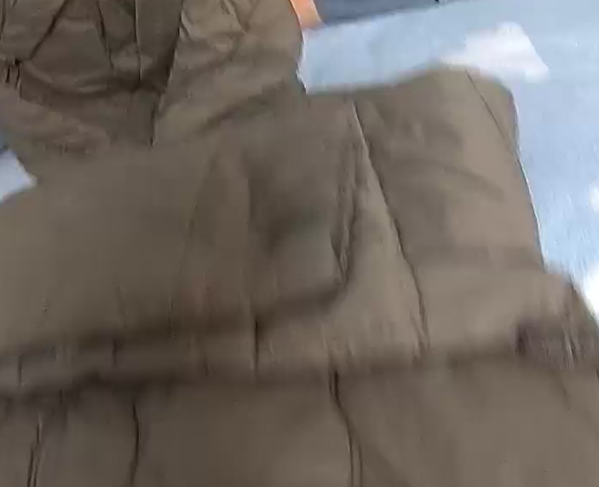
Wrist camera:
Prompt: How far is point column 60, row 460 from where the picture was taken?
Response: About 20.5cm

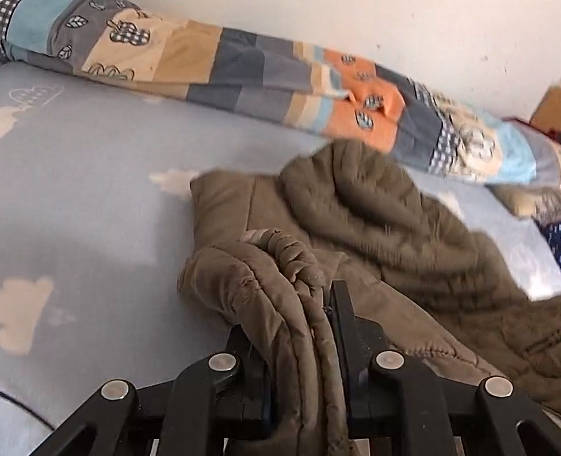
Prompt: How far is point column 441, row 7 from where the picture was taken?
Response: About 95.7cm

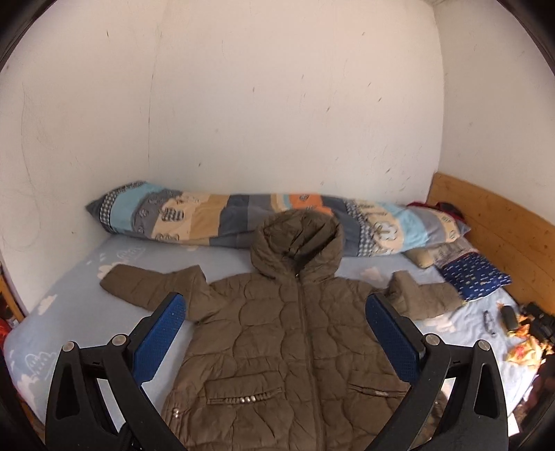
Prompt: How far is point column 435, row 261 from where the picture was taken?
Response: About 79.2cm

